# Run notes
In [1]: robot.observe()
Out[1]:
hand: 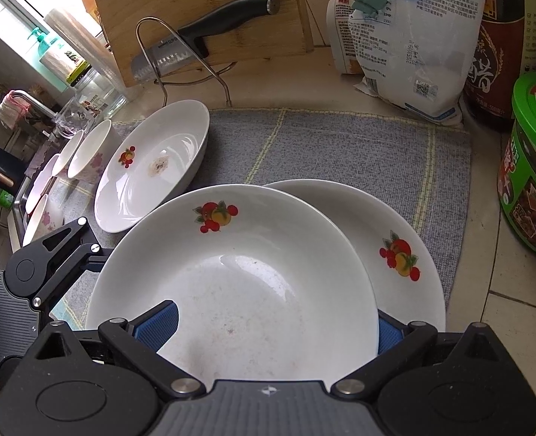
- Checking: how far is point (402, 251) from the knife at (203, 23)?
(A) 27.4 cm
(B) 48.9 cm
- A
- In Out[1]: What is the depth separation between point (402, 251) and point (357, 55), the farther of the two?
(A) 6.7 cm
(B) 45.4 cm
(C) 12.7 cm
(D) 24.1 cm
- A
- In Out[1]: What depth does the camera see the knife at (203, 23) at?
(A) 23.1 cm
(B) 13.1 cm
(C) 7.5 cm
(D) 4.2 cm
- A
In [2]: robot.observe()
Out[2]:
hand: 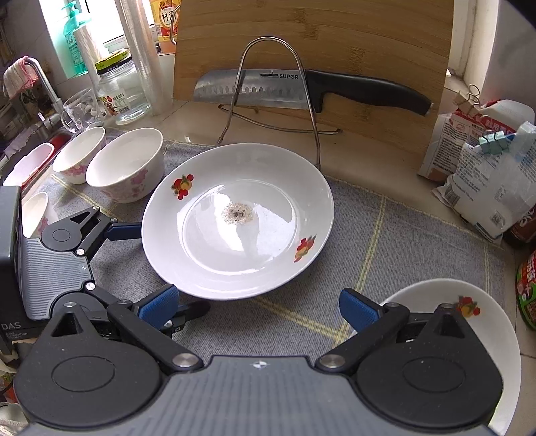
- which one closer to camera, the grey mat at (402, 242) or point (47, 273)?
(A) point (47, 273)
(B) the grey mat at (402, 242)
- A
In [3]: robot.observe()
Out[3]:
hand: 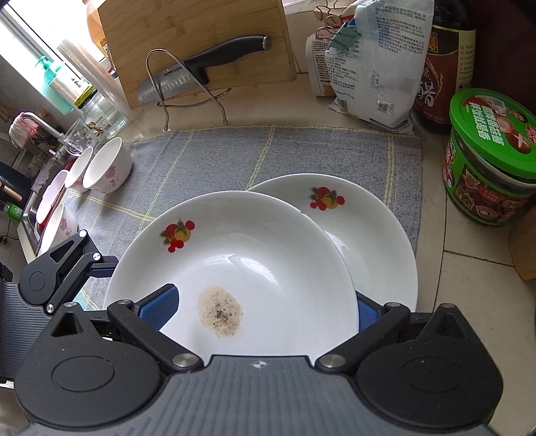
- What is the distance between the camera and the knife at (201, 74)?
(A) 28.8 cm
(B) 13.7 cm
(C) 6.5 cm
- A
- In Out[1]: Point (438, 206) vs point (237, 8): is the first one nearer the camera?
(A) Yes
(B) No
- A
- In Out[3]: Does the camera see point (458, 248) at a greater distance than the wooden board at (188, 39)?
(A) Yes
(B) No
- B
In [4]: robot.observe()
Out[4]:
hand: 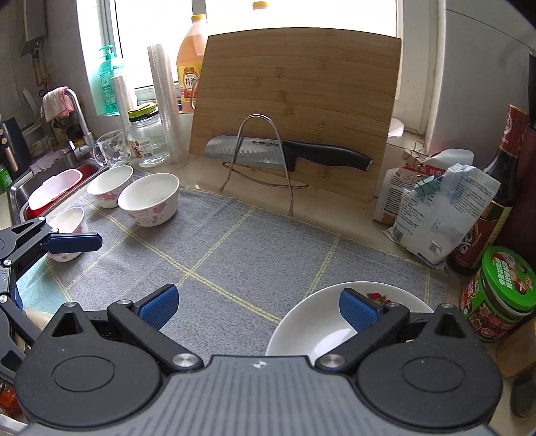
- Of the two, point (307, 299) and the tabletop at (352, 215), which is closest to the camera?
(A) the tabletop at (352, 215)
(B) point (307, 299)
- B
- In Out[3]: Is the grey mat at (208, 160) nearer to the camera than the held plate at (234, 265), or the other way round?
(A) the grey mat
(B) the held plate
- B
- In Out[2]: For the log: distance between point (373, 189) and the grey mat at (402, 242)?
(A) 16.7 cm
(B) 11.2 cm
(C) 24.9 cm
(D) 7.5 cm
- D
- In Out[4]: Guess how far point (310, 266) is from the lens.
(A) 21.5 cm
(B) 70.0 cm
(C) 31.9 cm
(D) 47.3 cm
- C
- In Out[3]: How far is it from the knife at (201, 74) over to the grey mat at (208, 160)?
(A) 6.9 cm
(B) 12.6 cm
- B
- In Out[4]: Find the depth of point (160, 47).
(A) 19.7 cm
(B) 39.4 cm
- B
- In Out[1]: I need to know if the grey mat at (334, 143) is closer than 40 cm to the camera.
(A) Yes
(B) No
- A
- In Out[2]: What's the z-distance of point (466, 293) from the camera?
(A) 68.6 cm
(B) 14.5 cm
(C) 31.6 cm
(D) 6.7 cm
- B
